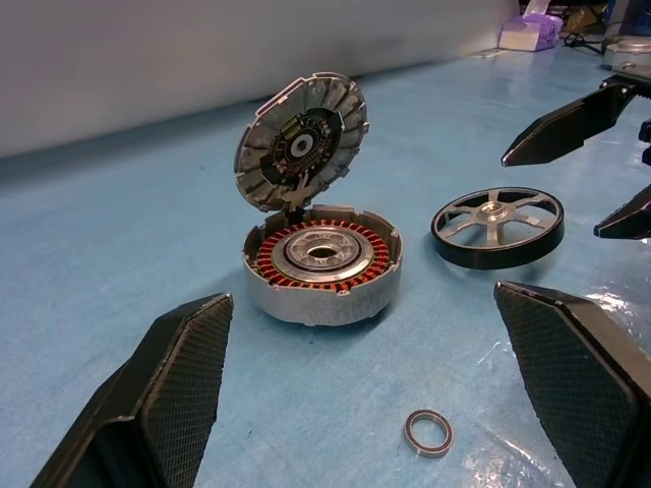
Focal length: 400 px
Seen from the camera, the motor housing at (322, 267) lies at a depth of 0.224 m.
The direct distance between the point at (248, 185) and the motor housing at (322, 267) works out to 0.063 m.
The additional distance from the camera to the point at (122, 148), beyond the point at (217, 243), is 0.156 m.
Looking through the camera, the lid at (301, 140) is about 0.234 m away.
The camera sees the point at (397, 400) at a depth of 0.187 m.
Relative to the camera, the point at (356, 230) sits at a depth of 0.256 m.
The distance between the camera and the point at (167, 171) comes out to 0.405 m.
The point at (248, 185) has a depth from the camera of 0.227 m.
